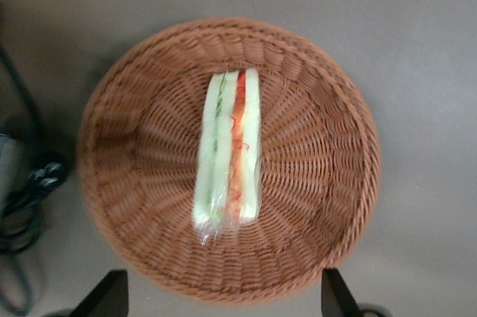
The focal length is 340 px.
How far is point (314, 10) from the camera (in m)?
0.34
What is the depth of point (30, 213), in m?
0.39
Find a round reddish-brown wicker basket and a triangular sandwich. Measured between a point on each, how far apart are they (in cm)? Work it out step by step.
Round reddish-brown wicker basket: pixel (343, 146), depth: about 34.2 cm
Triangular sandwich: pixel (227, 150), depth: about 27.4 cm
Gap across the image: about 10.9 cm
Depth gap = 34.2 - 27.4 = 6.8 cm
Total distance = sqrt(gap across the image^2 + depth gap^2) = sqrt(10.9^2 + 6.8^2) = 12.8 cm
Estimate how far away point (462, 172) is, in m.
0.38
